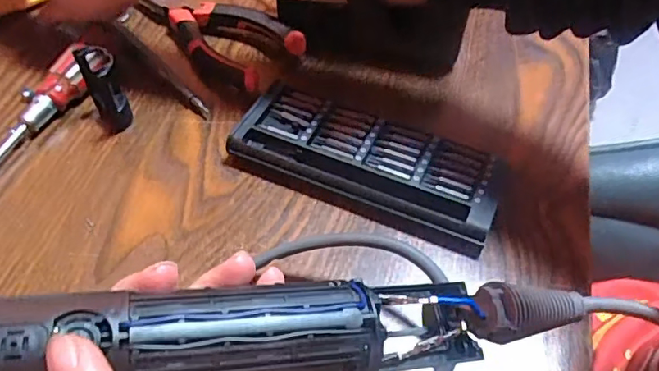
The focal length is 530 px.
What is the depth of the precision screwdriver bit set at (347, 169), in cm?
31.0
